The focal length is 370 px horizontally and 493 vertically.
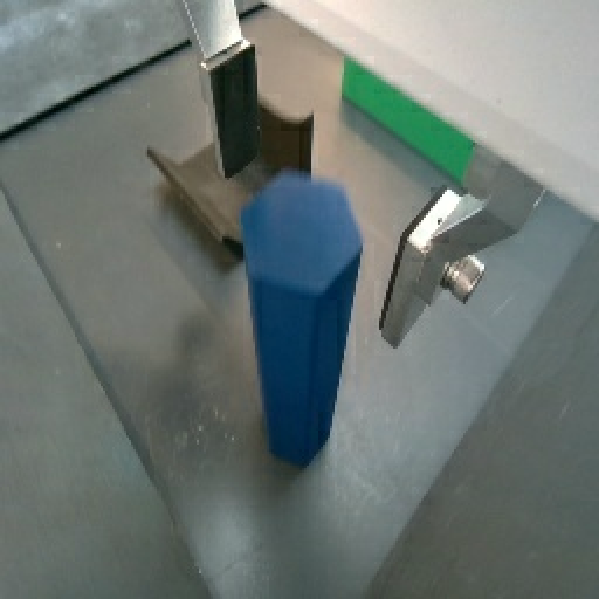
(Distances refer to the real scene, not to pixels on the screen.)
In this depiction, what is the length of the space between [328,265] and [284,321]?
26mm

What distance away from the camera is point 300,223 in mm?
145

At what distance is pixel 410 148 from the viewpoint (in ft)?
1.34

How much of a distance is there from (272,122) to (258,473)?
0.24 m

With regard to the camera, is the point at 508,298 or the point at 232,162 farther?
the point at 508,298

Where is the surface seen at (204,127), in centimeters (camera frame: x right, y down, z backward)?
(-10.3, -15.0, -42.4)

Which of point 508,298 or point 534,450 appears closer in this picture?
point 534,450

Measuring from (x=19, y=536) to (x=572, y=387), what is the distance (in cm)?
31.6

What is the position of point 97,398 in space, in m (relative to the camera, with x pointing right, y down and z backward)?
(-0.136, 0.052, -0.252)

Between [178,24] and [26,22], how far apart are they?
17.6 centimetres

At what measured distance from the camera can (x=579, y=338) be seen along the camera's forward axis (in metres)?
0.26

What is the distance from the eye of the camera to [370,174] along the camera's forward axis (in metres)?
0.39

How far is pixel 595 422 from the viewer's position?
0.666ft

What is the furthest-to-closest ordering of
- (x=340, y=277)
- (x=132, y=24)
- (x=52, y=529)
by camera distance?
(x=132, y=24)
(x=52, y=529)
(x=340, y=277)

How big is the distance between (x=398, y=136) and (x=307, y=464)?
0.30 meters

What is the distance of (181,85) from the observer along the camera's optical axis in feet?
1.52

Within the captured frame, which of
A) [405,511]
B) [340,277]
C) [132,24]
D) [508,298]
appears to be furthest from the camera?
[132,24]

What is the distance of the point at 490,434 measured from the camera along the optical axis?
240mm

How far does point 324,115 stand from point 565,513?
36.8cm

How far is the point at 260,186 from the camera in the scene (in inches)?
14.48

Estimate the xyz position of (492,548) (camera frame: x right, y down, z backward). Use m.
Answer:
(0.102, 0.096, -0.185)

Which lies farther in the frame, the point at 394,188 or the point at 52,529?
the point at 394,188

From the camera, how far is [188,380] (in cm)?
28.0
